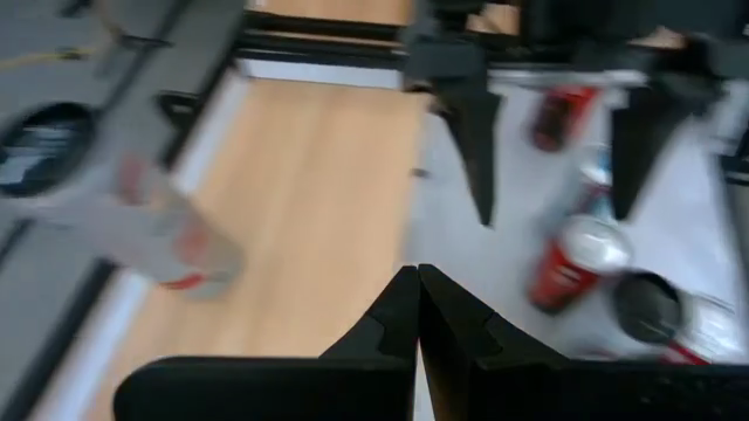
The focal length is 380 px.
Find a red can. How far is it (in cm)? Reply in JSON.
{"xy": [568, 99], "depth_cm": 43.3}
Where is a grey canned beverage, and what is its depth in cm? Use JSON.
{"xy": [581, 198], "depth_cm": 36.1}
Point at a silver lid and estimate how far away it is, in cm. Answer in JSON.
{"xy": [593, 243], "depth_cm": 31.9}
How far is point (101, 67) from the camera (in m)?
2.003
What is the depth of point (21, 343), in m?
1.301
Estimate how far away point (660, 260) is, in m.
0.435
